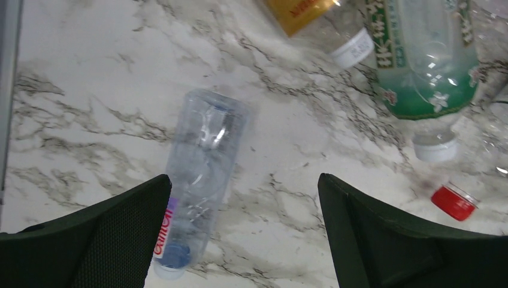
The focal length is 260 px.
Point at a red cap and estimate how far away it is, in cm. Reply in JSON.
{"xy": [459, 208], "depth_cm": 22.9}
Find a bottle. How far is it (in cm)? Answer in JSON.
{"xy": [422, 29], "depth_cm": 16.8}
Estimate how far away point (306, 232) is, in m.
0.285
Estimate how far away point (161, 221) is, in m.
0.135
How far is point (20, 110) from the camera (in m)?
0.236
